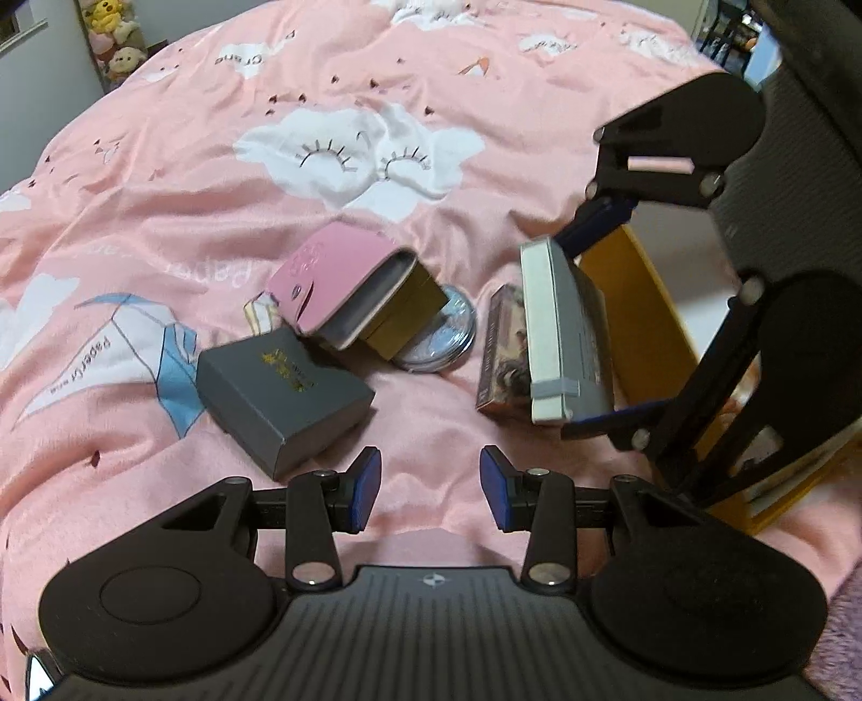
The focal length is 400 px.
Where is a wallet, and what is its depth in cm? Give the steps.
Position in the image: (336, 283)
Opposite edges: (294, 330), (379, 231)
Apparent span = √((379 - 294)² + (330 - 231)²) = 130 px
Actual span ≈ 7.7 cm
Depth = focal length × actual span / apparent span = 400 × 7.7 / 130 = 23.7 cm
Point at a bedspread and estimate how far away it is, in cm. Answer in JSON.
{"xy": [444, 132], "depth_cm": 36.1}
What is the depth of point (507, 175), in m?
0.311
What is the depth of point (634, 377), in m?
0.231
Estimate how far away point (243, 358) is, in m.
0.191
